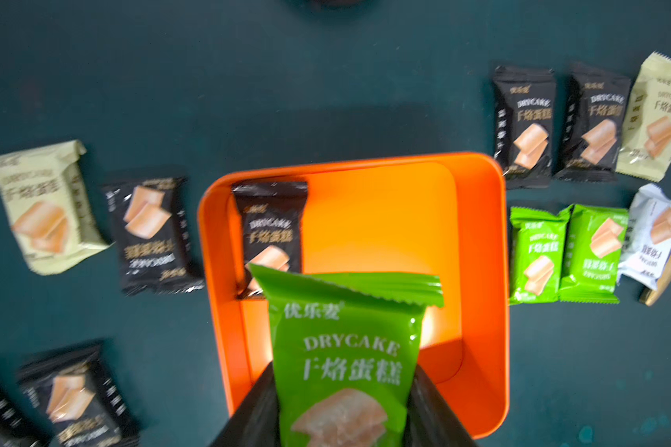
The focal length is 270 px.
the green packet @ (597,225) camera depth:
22cm
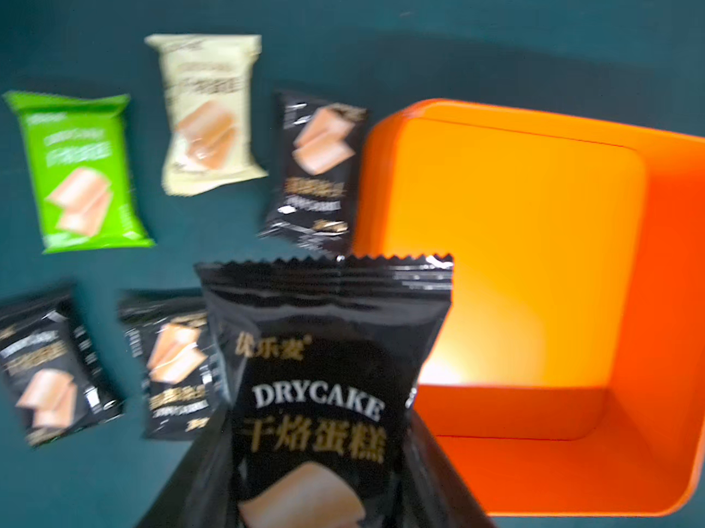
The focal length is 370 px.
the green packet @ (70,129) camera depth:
18cm
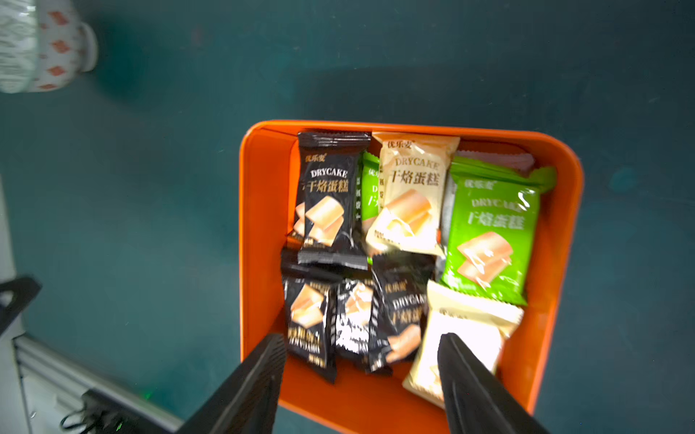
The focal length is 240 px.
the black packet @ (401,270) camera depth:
17cm
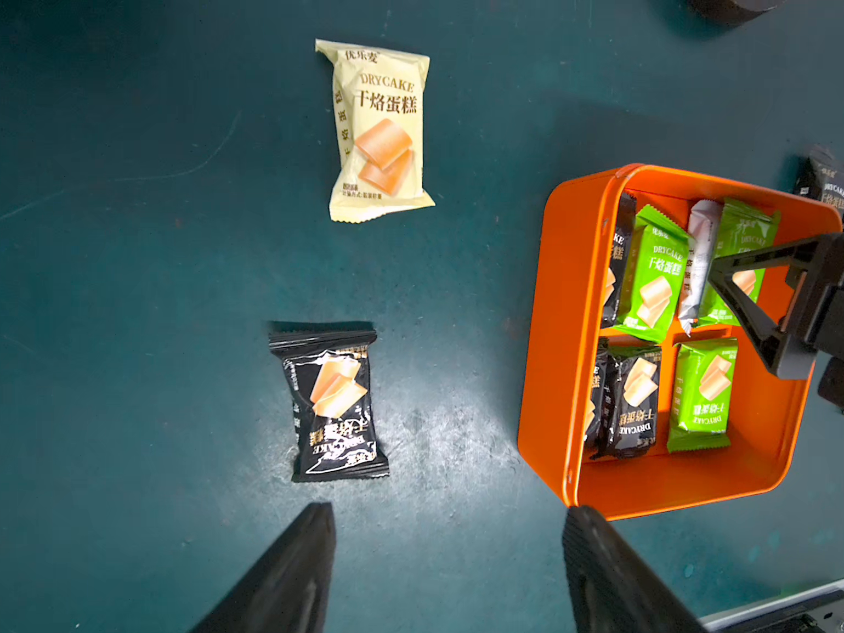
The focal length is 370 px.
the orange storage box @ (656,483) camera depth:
25cm
